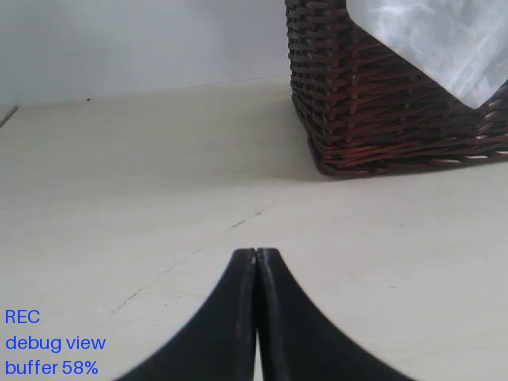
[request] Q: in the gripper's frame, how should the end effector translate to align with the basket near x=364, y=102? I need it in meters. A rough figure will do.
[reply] Right 0.11 metres, up 0.00 metres
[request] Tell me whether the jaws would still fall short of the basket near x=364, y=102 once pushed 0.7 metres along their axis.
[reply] No
